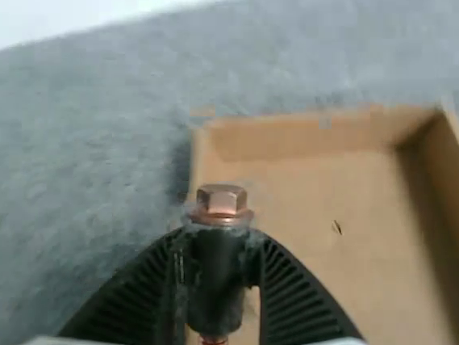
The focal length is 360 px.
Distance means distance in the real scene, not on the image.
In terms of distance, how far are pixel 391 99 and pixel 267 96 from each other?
0.322ft

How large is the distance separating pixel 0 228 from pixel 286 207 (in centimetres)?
20.0

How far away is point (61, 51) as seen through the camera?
0.363m

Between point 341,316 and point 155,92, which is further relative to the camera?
point 155,92

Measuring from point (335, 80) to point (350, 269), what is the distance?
16.1cm

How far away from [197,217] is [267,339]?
44mm

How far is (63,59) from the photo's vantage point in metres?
0.357

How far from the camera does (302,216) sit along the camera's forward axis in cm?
23.7

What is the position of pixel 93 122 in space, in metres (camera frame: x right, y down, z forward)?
(-0.114, -0.042, 0.307)

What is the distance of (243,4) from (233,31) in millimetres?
42

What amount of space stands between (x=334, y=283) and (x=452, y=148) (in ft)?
0.352

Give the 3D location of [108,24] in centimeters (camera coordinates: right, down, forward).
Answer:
(-11.6, -14.4, 35.5)

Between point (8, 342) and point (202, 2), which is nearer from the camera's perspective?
point (8, 342)

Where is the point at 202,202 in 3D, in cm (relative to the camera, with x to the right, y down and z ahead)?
(-0.9, 1.0, 11.8)

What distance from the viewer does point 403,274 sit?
21.0cm

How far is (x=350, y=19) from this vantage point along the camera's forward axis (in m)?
0.347

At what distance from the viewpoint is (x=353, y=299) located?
20.6 cm

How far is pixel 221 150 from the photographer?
10.02 inches

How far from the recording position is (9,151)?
0.299m

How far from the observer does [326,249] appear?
0.734 feet

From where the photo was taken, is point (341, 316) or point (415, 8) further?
point (415, 8)

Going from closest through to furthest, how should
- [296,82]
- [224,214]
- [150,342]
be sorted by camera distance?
[150,342] → [224,214] → [296,82]

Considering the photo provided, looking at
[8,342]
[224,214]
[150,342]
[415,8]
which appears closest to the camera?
[150,342]
